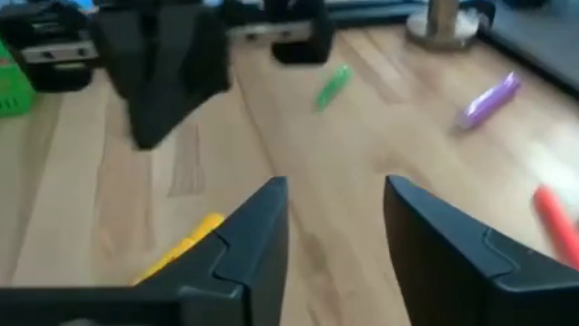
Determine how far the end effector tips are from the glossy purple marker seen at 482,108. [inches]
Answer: 14.2 inches.
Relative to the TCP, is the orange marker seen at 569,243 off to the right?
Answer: Yes.
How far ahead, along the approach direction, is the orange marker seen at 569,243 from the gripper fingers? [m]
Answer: 0.152 metres.
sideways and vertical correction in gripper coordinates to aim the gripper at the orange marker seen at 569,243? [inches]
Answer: Right 7.0 inches, then down 4.9 inches.
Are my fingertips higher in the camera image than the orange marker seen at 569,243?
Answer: Yes.
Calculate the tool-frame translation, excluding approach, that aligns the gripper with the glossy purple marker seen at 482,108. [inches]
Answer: Right 6.7 inches, then down 3.0 inches.
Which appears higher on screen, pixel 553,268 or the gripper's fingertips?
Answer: The gripper's fingertips.
